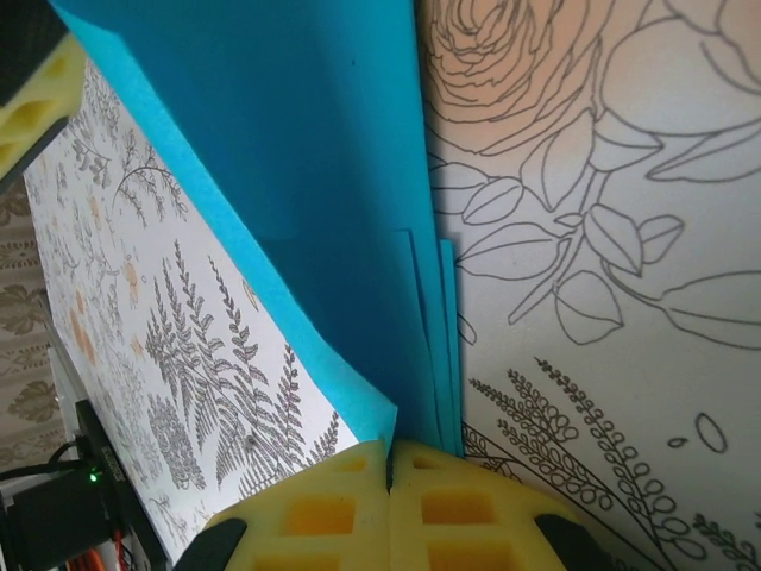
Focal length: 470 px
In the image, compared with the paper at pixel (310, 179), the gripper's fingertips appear lower.
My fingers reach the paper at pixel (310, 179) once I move 13 mm left, 56 mm up and 6 mm forward.
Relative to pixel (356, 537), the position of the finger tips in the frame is higher.
